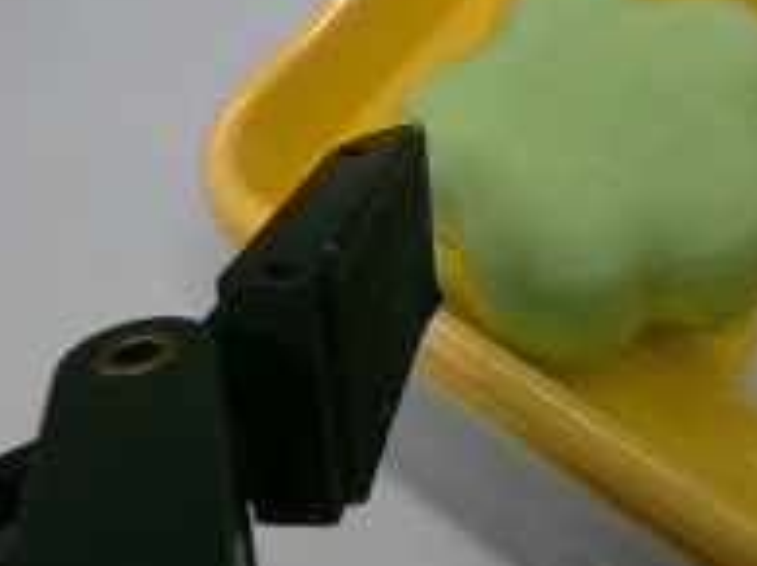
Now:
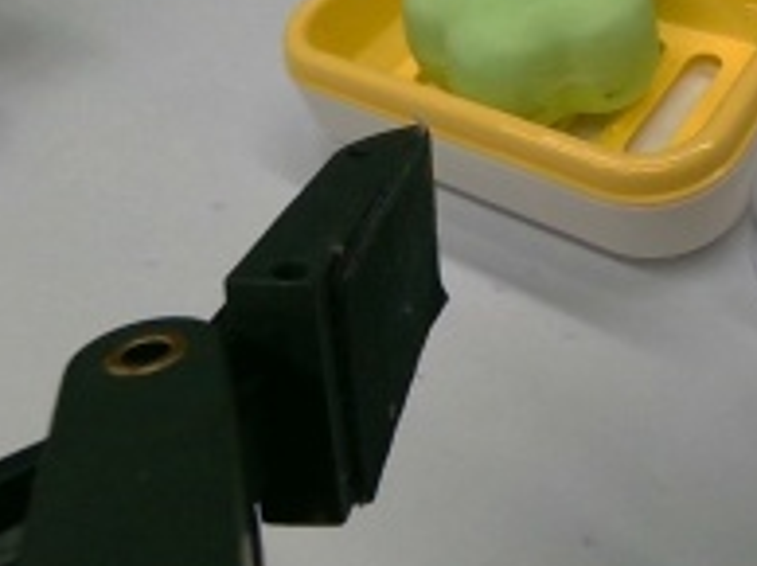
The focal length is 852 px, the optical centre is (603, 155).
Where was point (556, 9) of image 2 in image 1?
[653, 204]
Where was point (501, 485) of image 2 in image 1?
out of view
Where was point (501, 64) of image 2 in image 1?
[558, 295]
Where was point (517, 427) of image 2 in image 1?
out of view
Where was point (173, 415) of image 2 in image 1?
on the gripper
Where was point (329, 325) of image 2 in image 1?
on the gripper
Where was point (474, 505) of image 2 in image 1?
out of view
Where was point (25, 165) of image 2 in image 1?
out of view
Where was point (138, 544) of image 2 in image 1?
on the gripper
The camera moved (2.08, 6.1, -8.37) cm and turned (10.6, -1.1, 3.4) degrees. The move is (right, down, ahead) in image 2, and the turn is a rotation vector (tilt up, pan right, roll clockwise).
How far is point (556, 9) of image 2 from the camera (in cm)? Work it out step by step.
In image 1: (653, 204)
Lens distortion: small
Corrected for the turn = (653, 204) rotated by (-10.6, 1.1, -3.4) degrees = (679, 362)
Parallax in y = 362 - 9 = 353 px
Pixels from centre = 362 - 155 = 207 px
Depth = (focal length * move down - pixels from centre * move ahead) / parallax = (852 * 6.1 - 207 * (-8.37)) / 353 = (5197.2 - (-1732.59)) / 353 = 6929.79 / 353 = 19.6 cm
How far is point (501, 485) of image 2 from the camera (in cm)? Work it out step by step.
In image 1: out of view, so can't triangulate
Depth by eye ≈ 16.9 cm
